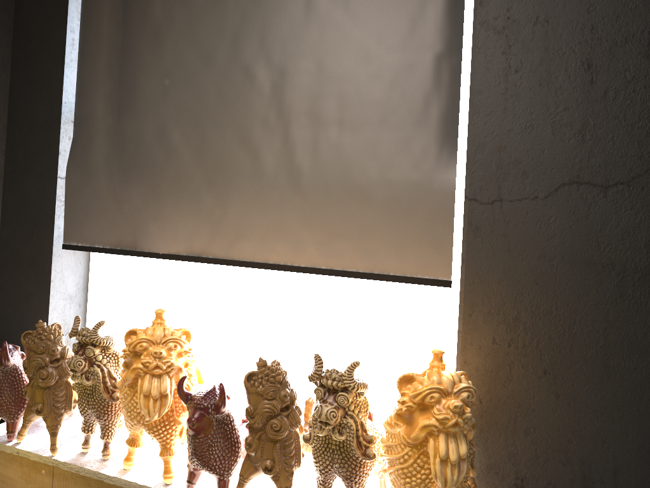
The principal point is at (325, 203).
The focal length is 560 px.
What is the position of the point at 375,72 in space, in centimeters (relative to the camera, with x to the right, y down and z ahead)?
(22, -58, 250)

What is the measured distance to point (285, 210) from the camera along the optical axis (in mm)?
2638

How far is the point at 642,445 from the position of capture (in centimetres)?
186

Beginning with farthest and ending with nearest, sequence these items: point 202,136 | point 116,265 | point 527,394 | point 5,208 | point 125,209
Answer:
point 116,265, point 5,208, point 125,209, point 202,136, point 527,394

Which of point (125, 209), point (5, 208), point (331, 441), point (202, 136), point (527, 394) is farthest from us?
point (5, 208)

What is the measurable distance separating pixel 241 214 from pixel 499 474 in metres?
1.55

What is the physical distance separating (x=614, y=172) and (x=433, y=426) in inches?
41.5

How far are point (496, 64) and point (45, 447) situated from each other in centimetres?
241

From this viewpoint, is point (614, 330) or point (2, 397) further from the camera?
point (2, 397)

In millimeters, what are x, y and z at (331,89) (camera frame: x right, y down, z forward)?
(31, -520, 2579)

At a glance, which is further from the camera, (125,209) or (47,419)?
(125,209)

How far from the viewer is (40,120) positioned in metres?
3.27

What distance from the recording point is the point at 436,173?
2.37 meters

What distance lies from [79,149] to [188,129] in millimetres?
742

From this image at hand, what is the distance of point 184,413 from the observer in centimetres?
216

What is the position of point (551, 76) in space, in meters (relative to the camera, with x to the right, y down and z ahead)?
(0.81, -0.45, 2.01)

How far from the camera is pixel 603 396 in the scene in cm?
191

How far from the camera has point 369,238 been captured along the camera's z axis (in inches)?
97.5

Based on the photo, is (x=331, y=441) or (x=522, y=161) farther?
(x=522, y=161)

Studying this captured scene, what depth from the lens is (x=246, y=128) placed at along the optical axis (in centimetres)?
274

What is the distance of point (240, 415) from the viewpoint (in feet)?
9.14

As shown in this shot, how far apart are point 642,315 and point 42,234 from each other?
3010 mm

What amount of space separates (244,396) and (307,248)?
38.9 inches
